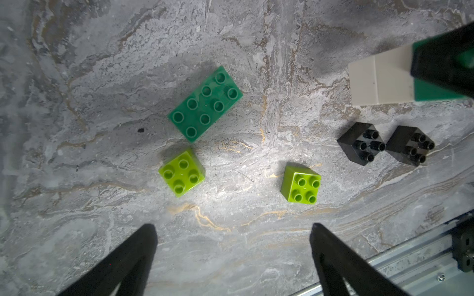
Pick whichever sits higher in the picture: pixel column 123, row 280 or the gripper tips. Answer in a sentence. The gripper tips are higher in the picture.
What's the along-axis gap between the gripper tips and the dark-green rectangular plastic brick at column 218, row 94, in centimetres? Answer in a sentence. The remaining forward travel before the fingers are even with the dark-green rectangular plastic brick at column 218, row 94 is 8.3 centimetres.
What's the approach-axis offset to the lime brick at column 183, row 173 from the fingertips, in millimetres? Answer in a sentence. Moving straight along its axis, the tool tip reaches the level of the lime brick at column 183, row 173 after 60 millimetres.
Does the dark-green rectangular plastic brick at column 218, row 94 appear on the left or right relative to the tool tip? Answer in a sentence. To bring the tool in line with the dark-green rectangular plastic brick at column 218, row 94, nudge it left.
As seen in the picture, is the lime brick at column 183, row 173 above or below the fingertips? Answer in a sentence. In the picture, the lime brick at column 183, row 173 is above the fingertips.
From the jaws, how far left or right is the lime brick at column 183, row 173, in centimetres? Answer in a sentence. Compared with the fingertips, the lime brick at column 183, row 173 sits off to the side by 4.5 centimetres to the left.
